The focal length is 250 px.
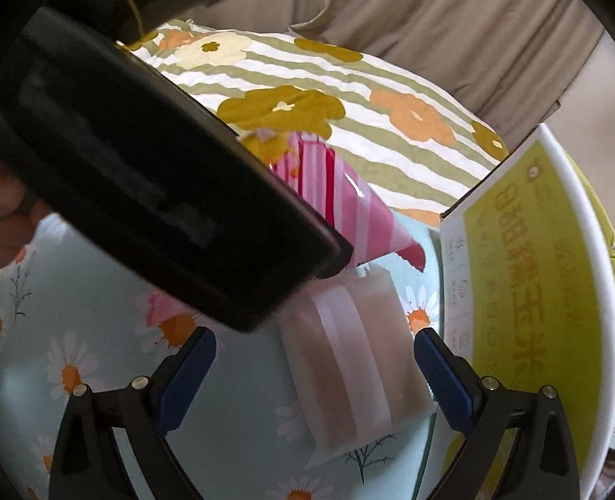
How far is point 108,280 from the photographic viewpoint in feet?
0.389

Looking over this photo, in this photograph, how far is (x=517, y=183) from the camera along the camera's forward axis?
3.78 inches

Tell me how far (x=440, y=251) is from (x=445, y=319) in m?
0.058

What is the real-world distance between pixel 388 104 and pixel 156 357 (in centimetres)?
77.1

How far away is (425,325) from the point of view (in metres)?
0.148

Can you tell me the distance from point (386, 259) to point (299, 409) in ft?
0.367

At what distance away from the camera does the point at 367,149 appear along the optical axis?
0.496 metres

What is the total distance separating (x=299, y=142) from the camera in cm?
8.5

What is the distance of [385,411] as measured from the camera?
0.294 ft

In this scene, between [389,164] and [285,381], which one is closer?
[285,381]

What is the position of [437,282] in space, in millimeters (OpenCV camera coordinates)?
(97, 24, 165)

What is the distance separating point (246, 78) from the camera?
0.546 meters

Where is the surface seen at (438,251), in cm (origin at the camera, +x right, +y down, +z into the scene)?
(10.5, 0.0, 17.9)

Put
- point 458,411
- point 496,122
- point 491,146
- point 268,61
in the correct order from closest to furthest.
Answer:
point 458,411 → point 268,61 → point 491,146 → point 496,122

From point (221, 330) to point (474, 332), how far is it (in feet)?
0.473

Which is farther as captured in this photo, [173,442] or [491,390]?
[173,442]

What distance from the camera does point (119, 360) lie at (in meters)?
0.101

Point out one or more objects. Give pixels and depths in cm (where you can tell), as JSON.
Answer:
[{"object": "striped packet", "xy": [349, 361], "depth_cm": 9.5}, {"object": "yellow box", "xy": [526, 301]}]
